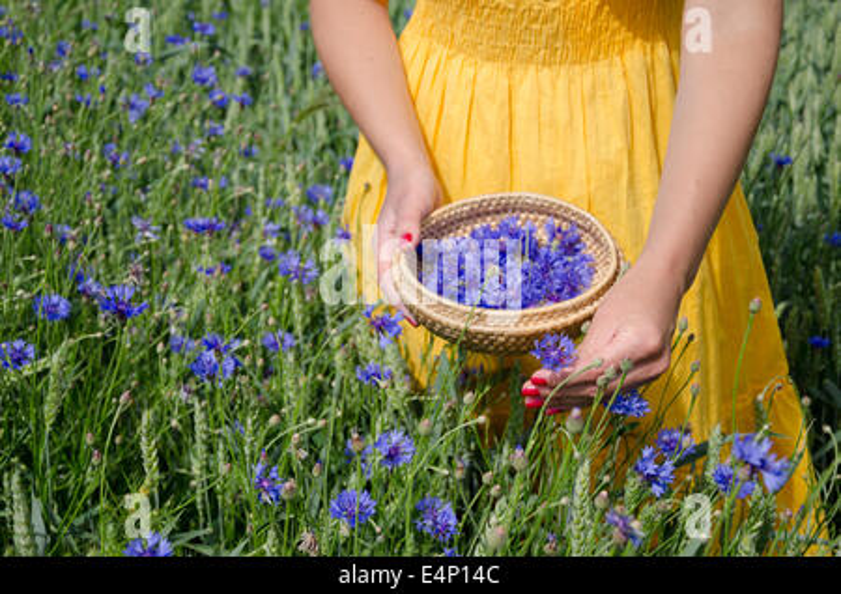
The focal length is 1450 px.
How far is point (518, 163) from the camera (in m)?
1.449
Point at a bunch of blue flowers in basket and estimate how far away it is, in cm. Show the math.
Pixel: (509, 266)
Opposite edges: (419, 268), (593, 260)
Span in the image = sqrt((593 - 419)^2 + (268 - 260)^2) = 174 px
Actual span ≈ 16.2 cm
Distance = focal length * actual span / span in the image = 1450 * 16.2 / 174 = 135.0 cm
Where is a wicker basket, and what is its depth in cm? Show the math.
Pixel: (496, 320)
Opposite edges: (400, 297), (621, 253)
Span in the image = sqrt((621 - 400)^2 + (297 - 253)^2) = 225 px
Actual span ≈ 19.8 cm
Distance = focal length * actual span / span in the image = 1450 * 19.8 / 225 = 127.6 cm
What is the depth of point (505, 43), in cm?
143.0
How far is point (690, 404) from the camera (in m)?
1.393
